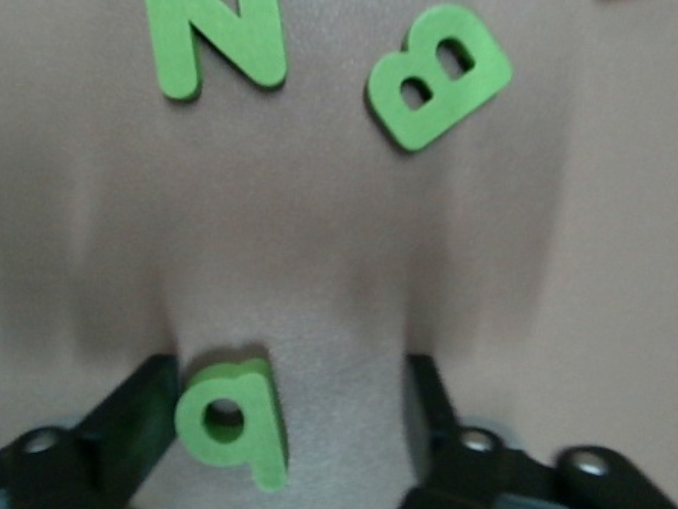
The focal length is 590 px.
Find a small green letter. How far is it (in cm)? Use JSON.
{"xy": [450, 28], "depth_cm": 13.4}
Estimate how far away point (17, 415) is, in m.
0.149
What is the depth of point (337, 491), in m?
0.156
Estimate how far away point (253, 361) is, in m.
0.148
